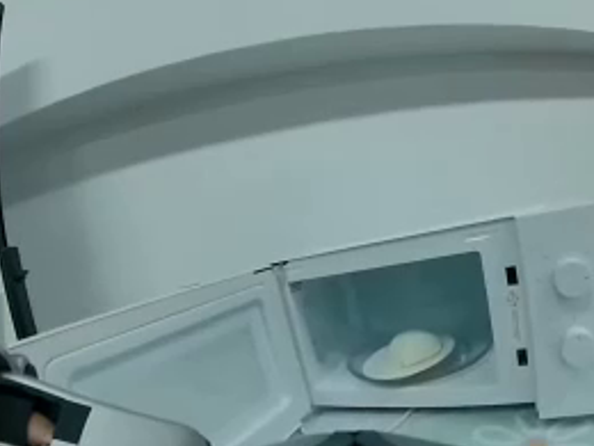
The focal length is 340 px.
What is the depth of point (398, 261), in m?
0.442
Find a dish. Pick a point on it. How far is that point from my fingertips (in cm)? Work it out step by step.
Where the fingertips would meet: at (328, 417), depth ~ 10.7 cm
Dish: at (410, 355), depth ~ 51.6 cm
Ahead = object depth - fingertip depth = 51.6 - 10.7 = 40.9 cm
Right of the fingertips ~ 9.9 cm
Down from the fingertips ~ 10.2 cm
Distance = sqrt(ahead**2 + right**2 + down**2) = sqrt(40.9**2 + 9.9**2 + 10.2**2) = 43.3 cm
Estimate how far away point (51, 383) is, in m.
0.234
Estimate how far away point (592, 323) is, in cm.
32.9
